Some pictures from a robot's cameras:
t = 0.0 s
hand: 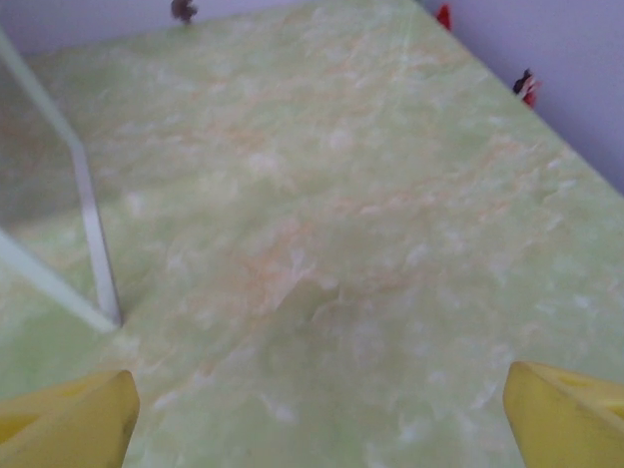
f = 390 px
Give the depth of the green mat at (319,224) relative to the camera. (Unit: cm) roughly 31.7 cm
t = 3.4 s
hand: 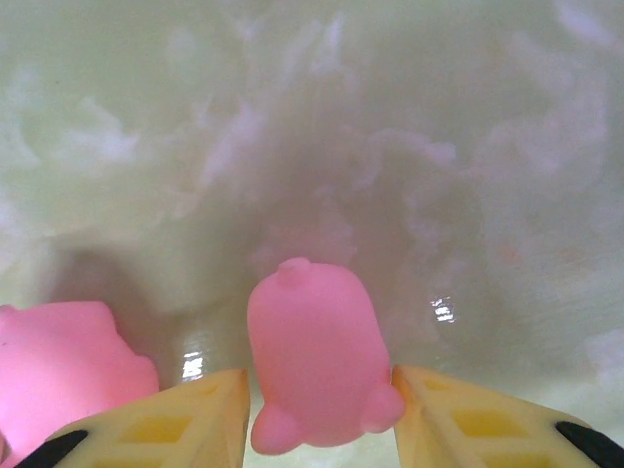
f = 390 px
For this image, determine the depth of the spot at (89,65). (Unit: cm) roughly 9.4 cm
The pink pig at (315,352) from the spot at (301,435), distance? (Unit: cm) roughly 1.8 cm
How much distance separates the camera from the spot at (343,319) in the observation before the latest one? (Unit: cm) roughly 27.1 cm
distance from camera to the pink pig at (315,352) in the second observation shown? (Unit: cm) roughly 8.0 cm
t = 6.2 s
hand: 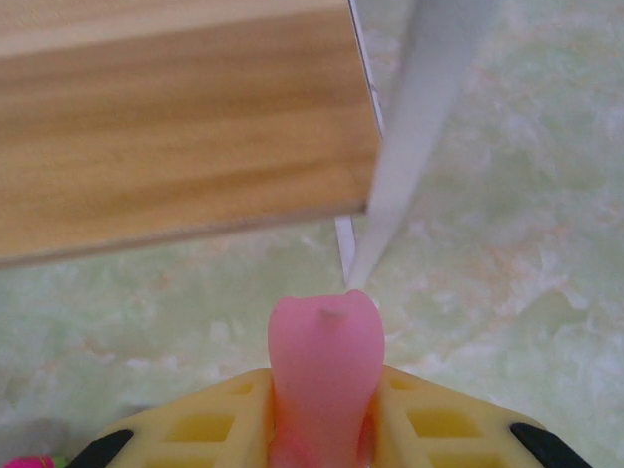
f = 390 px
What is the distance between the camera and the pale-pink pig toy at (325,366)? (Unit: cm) roughly 7.7 cm
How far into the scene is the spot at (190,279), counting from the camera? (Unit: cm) roughly 27.9 cm
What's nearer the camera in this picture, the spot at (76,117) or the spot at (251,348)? the spot at (76,117)
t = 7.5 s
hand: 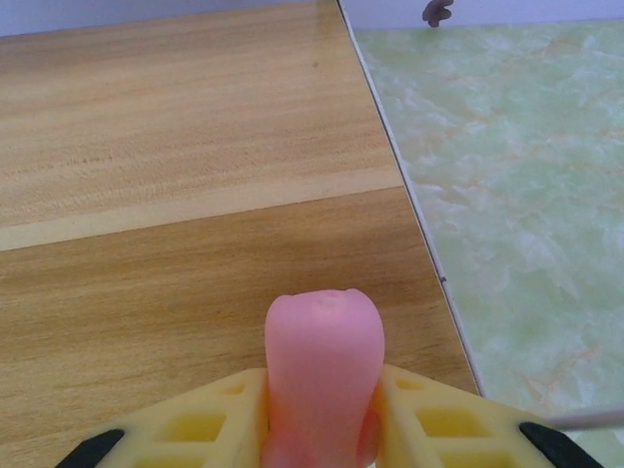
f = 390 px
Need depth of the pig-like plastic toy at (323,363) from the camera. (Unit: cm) roughly 7.5 cm
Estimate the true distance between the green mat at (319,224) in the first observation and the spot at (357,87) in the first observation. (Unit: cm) roughly 18.6 cm
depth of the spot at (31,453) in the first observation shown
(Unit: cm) roughly 6.2 cm
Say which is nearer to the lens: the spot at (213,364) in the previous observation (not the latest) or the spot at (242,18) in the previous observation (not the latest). the spot at (242,18) in the previous observation (not the latest)
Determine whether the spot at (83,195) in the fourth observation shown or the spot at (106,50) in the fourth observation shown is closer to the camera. the spot at (83,195) in the fourth observation shown
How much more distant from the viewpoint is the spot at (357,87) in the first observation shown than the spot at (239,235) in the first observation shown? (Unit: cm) roughly 10.6 cm
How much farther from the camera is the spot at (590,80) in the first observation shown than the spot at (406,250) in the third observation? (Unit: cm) 7.9 cm
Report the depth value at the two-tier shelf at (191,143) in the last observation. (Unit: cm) roughly 15.2 cm
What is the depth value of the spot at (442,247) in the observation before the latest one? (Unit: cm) roughly 27.9 cm
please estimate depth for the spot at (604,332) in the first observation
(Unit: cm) roughly 26.2 cm
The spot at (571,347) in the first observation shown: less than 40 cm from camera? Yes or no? yes
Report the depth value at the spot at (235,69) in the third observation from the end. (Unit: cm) roughly 9.4 cm
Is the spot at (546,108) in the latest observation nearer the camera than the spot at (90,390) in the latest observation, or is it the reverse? the spot at (90,390) in the latest observation
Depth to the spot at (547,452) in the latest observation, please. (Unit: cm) roughly 5.5 cm
